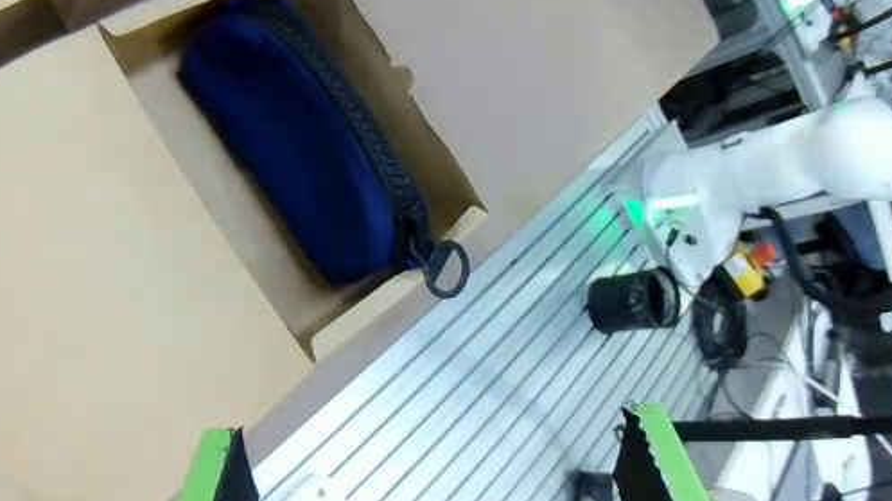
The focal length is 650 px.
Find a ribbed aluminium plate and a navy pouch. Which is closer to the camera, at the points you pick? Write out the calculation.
Ribbed aluminium plate: pixel (471, 421), depth ≈ 72.9 cm
Navy pouch: pixel (264, 79), depth ≈ 42.2 cm
Compare the depths: 42.2 < 72.9
Closer to the camera: navy pouch
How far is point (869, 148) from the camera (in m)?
0.65
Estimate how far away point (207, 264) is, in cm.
35.6
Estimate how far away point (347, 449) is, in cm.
63.8
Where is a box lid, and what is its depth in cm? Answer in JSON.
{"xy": [65, 316], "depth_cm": 30.9}
